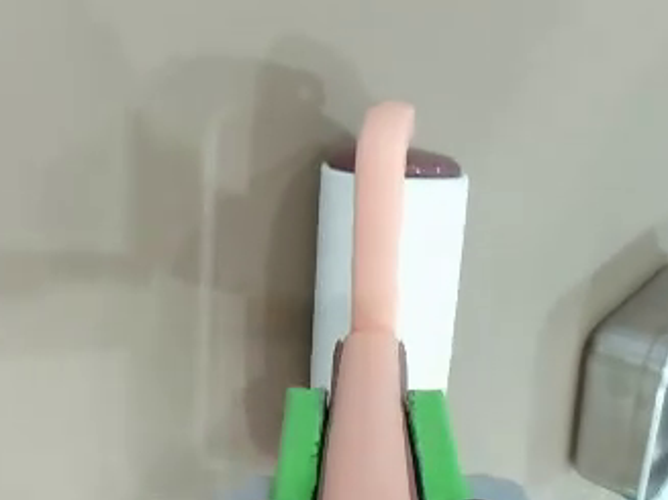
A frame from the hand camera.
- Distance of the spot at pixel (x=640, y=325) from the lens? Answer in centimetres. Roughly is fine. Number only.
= 42
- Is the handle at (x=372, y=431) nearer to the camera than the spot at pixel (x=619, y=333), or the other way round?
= handle at (x=372, y=431)
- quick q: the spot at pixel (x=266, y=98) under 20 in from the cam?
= yes
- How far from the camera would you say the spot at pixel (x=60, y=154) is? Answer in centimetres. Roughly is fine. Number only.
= 17
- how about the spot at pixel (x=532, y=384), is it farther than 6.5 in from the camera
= yes
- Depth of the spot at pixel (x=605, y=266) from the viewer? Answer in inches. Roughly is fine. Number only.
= 17
